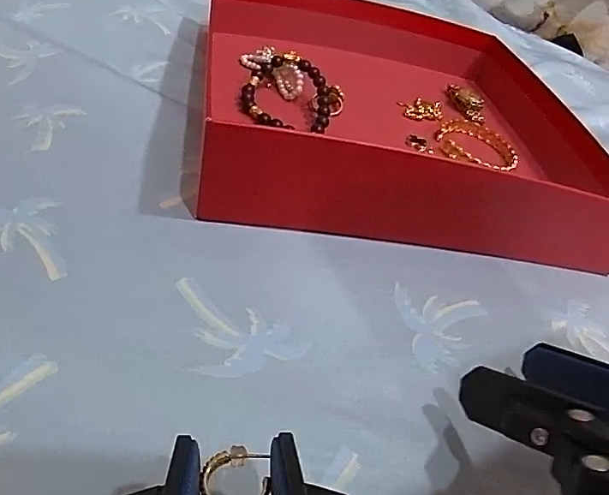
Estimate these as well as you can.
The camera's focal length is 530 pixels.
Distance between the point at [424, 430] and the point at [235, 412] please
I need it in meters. 0.065 meters
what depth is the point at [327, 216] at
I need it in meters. 0.227 meters
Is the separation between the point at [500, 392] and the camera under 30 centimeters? Yep
